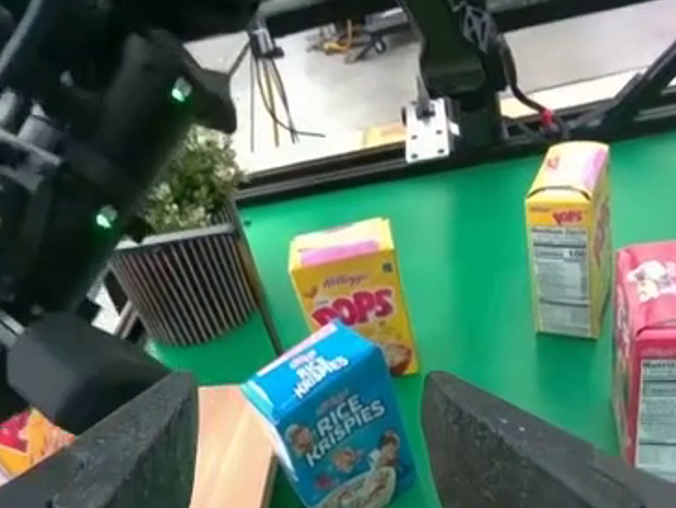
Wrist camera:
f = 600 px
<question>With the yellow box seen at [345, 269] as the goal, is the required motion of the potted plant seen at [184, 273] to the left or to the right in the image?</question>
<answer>right</answer>
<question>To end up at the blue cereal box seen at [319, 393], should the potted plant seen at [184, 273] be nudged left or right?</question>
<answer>right</answer>
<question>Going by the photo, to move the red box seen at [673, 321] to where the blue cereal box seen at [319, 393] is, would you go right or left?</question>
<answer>left</answer>
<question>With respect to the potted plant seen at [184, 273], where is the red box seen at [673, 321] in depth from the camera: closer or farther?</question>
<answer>closer</answer>
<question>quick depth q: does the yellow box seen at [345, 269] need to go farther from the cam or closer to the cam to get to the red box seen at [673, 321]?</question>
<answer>closer</answer>
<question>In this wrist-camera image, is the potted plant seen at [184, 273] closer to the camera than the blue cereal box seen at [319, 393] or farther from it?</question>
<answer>farther</answer>
